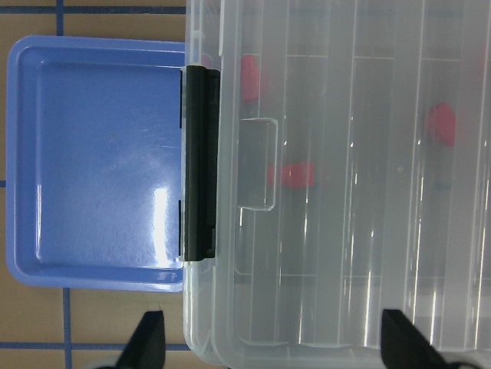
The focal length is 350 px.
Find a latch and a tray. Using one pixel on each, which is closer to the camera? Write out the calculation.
Latch: at (198, 161), depth ≈ 32.0 cm
Tray: at (93, 161), depth ≈ 49.2 cm
Depths: 32.0 < 49.2
Answer: latch
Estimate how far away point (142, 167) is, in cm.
49.3
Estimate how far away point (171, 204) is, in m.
0.496
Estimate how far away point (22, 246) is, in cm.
48.4
